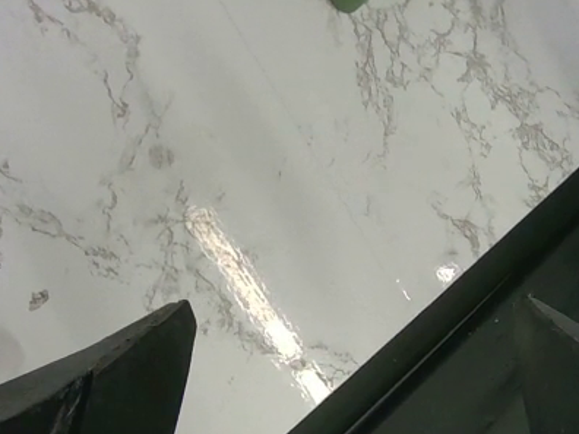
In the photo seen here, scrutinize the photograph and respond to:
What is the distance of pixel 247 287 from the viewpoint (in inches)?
12.84

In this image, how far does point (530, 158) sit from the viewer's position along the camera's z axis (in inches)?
16.48

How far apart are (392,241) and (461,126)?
10.1 centimetres

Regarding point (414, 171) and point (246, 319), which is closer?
point (246, 319)

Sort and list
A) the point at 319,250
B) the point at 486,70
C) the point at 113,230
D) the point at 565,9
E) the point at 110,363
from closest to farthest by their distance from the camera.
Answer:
the point at 110,363 → the point at 113,230 → the point at 319,250 → the point at 486,70 → the point at 565,9

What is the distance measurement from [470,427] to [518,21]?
0.303 m

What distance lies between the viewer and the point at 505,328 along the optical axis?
0.391 meters

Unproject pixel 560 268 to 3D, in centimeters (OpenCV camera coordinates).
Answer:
(20.8, 3.9, 41.8)

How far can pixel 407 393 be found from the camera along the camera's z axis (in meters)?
0.358

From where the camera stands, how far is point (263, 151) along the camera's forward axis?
33.8 cm

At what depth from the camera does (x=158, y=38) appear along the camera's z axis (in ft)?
1.053

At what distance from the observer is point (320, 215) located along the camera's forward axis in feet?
1.141

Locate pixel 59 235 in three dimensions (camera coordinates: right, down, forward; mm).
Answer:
(-111, 10, 293)

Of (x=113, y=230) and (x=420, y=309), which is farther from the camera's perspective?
(x=420, y=309)

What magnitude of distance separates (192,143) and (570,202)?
0.302 meters

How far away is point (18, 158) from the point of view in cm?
29.0

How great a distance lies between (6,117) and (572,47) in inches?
16.02

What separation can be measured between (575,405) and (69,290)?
0.250 m

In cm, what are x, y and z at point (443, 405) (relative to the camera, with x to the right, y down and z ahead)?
(10.1, 12.5, 36.4)

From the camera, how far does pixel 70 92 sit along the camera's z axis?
0.989ft

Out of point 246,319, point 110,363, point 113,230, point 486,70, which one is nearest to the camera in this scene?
point 110,363

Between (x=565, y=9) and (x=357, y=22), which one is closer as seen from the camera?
(x=357, y=22)

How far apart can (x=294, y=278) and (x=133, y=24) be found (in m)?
0.163
